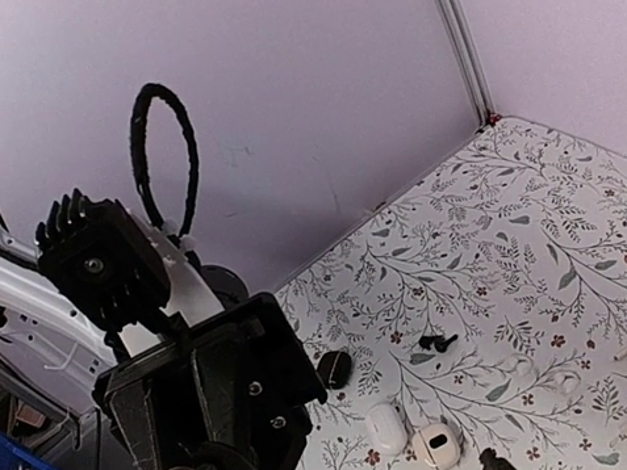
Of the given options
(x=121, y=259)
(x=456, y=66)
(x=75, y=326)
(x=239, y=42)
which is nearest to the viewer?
(x=121, y=259)

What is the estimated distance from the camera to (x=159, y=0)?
551 millimetres

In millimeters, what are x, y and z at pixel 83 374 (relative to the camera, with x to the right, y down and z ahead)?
(-263, 154, 447)

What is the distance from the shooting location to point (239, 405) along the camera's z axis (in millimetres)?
152

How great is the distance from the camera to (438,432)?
423 mm

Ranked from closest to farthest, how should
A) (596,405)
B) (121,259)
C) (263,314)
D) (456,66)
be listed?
(121,259) < (263,314) < (596,405) < (456,66)

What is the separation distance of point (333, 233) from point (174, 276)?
64.3cm

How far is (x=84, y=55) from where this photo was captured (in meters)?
0.540

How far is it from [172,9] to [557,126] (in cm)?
65.2

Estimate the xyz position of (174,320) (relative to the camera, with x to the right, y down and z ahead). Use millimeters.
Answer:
(-64, 39, 196)

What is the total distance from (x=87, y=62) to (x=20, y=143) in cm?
15.0

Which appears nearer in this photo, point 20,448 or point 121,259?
point 121,259

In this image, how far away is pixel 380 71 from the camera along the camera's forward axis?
29.01 inches

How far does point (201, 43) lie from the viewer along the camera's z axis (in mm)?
602

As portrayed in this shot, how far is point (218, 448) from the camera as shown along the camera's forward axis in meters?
0.113

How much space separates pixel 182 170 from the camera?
0.668 meters

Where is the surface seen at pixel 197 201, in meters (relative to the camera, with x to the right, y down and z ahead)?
(-0.185, -0.054, 0.702)

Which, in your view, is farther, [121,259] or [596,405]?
[596,405]

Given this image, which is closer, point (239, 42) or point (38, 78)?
point (38, 78)

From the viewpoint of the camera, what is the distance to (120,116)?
23.46 inches

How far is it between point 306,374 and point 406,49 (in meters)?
0.685

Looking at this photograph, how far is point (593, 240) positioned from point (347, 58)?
18.61 inches

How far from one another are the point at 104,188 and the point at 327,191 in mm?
379
